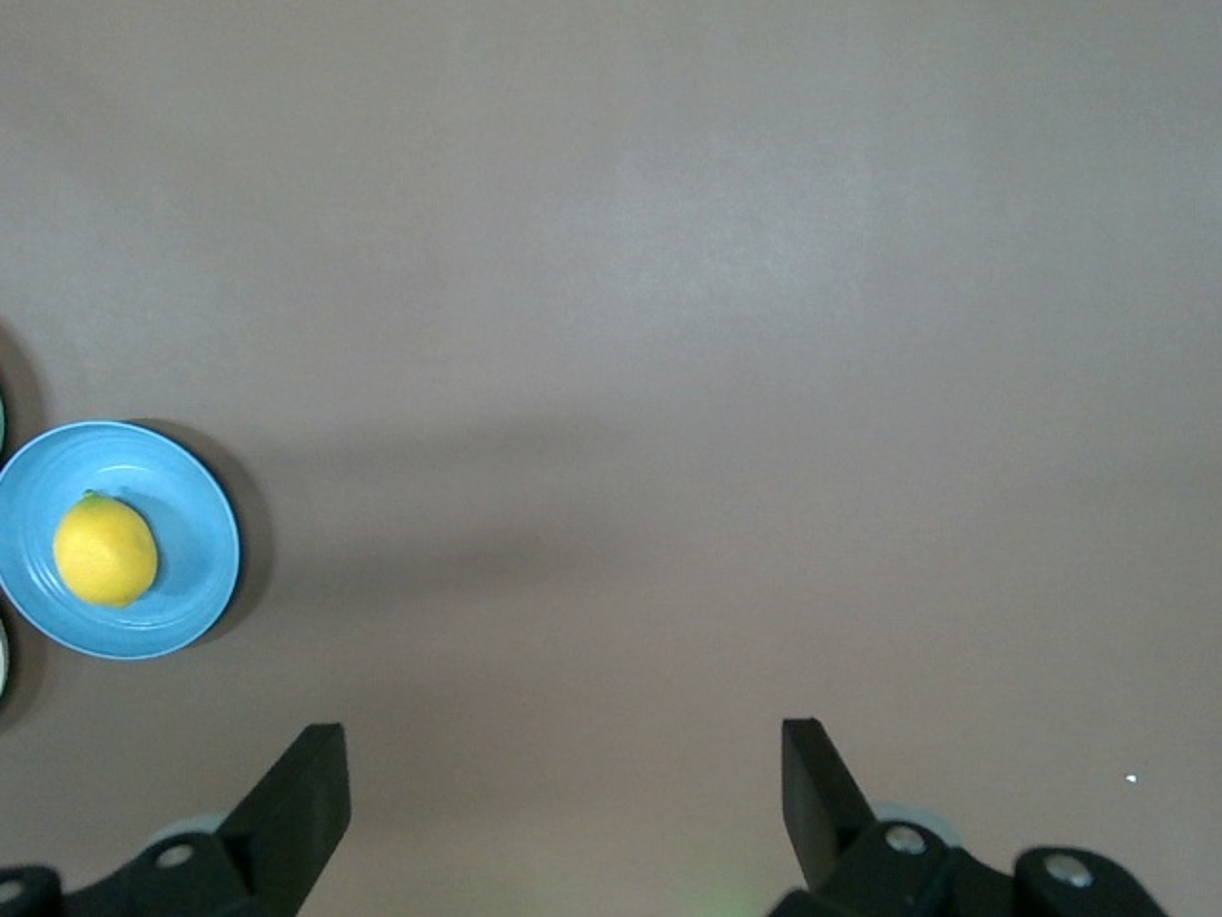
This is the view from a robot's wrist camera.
Prompt: Edge to edge, how wide is the lemon? Answer in inches.
Response: 3.1 in

Prompt: Depth estimate for the blue plate, please. Answer in inches.
Response: 23.5 in

Prompt: Please compute the straight-line distance between the blue plate at pixel (188, 522) and the lemon at pixel (107, 551). Answer in inches.
Response: 2.4 in

Prompt: Guess how far the lemon is from the lens. Answer in inches.
Response: 21.7 in

